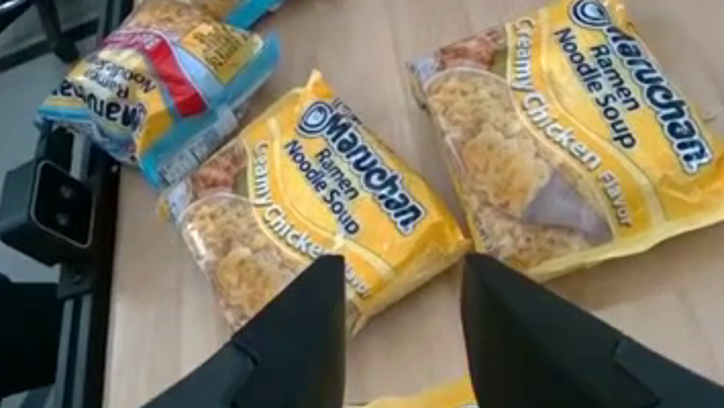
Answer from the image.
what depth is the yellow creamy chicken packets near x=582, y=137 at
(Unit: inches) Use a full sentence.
The yellow creamy chicken packets near x=582, y=137 appear at a camera distance of 11.1 inches.
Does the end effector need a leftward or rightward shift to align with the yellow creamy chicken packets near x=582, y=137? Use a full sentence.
Relative to my fingers, the yellow creamy chicken packets near x=582, y=137 are on my right.
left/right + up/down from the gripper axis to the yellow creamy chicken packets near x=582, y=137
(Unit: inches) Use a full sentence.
In the gripper frame, pointing the fingers straight at the yellow creamy chicken packets near x=582, y=137 calls for a shift of 3.5 inches to the right and 1.0 inches down.
